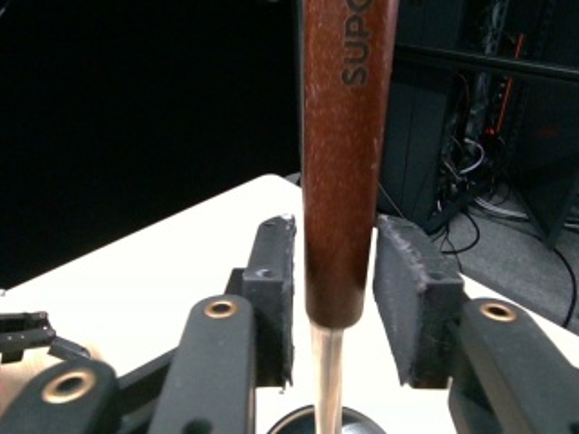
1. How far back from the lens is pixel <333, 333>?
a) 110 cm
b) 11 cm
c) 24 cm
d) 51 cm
b) 11 cm
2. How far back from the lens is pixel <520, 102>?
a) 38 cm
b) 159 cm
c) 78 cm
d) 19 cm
b) 159 cm
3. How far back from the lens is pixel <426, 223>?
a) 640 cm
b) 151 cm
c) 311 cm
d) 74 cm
b) 151 cm
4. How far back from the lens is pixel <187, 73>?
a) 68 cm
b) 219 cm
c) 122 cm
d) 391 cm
c) 122 cm
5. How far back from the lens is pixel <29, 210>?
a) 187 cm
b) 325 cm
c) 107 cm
c) 107 cm
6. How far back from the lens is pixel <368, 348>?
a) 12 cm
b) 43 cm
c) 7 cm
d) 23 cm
b) 43 cm
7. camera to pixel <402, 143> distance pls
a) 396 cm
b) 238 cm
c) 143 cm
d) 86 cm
c) 143 cm
